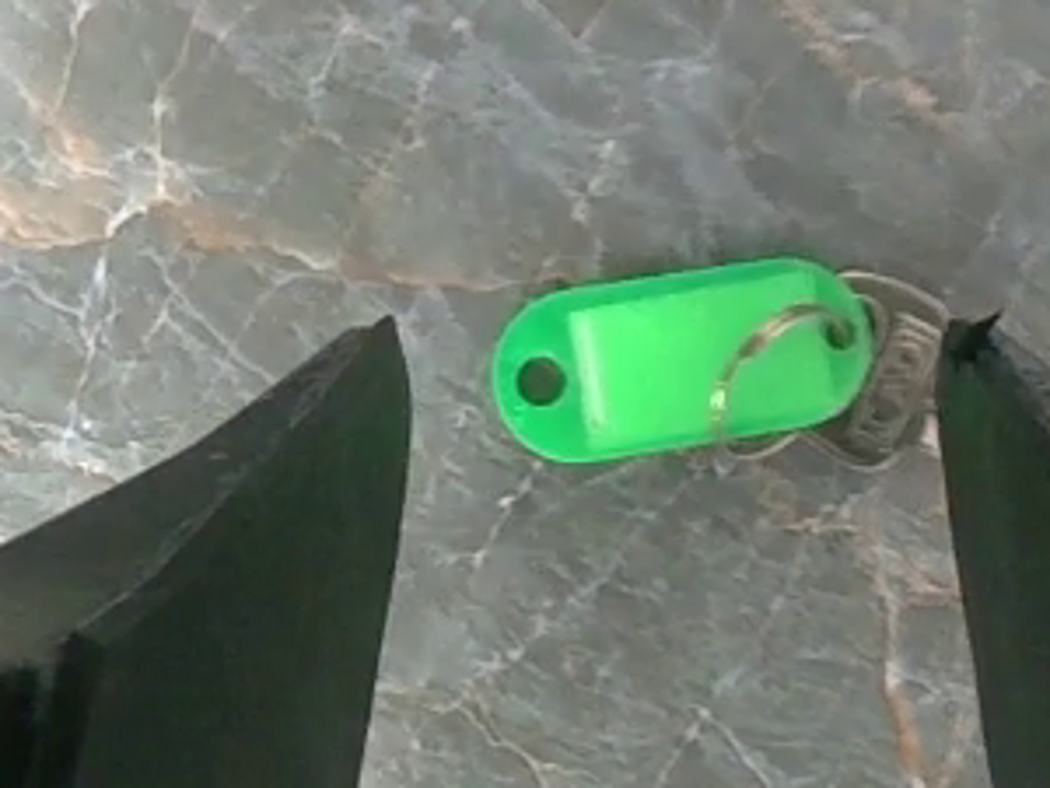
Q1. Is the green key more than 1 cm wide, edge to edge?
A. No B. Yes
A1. B

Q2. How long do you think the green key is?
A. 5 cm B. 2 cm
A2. A

